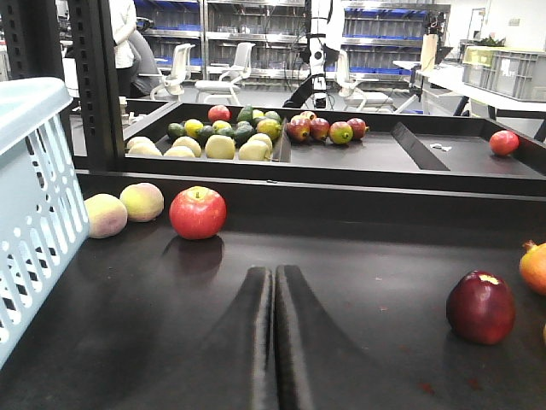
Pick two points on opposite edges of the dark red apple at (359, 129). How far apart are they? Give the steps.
Real span ≈ 7.6 cm
Endpoints: (355, 117), (362, 138)
Apparent span = √((362 - 355)² + (138 - 117)²) = 22 px
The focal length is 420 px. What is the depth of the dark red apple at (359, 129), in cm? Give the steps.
Distance from the camera = focal length · real span / apparent span = 420 · 7.6 / 22 = 145.1 cm
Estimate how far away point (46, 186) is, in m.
0.374
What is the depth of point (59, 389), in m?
0.437
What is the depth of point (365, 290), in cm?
62.6
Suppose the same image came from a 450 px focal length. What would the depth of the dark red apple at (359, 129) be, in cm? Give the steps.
Distance from the camera = focal length · real span / apparent span = 450 · 7.6 / 22 = 155.5 cm
